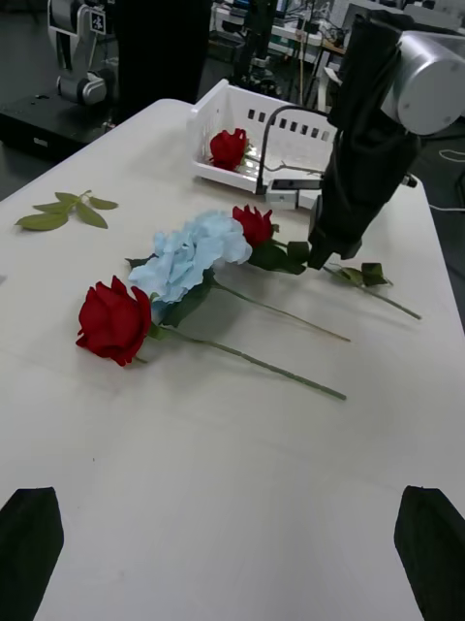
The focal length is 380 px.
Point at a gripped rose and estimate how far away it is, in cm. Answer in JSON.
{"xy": [253, 225], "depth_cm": 51.0}
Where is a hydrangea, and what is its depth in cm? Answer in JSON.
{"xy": [191, 255], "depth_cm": 43.4}
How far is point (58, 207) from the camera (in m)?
0.580
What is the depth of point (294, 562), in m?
0.311
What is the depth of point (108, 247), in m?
0.540
